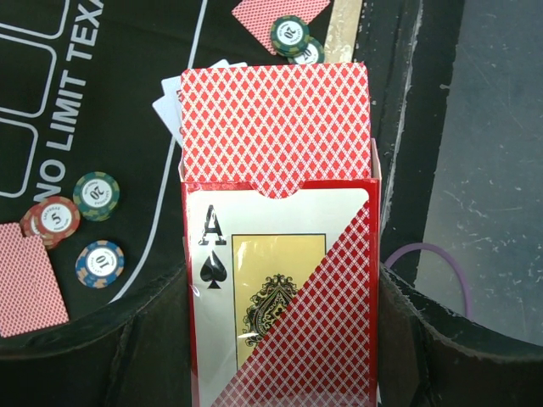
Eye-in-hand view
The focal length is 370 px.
With x growing to the right, is centre_x minus the red chip seen at column 57, row 216's x less than zero?
no
A rangefinder aimed at the red-backed card seen at column 277, row 125 accidentally measured the red chip seen at column 57, row 216 instead. Is the resulting reading for the red-backed card seen at column 277, row 125 too high or too low?
too high
Turning the picture a quarter turn counterclockwise, is the red chip seen at column 57, row 216 then above or below the red-backed card seen at column 277, row 125?
below
Dragging both straight at the camera, does the red chip seen at column 57, row 216 reach it before the red-backed card seen at column 277, row 125?
no
